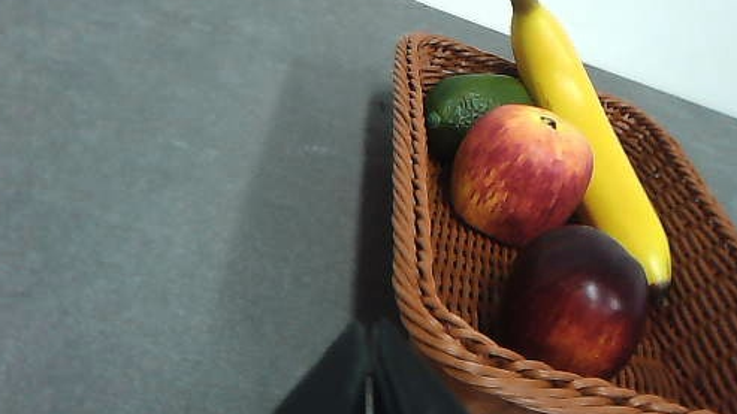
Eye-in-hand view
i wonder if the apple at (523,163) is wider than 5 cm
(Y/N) Y.
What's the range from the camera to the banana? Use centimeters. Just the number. 37
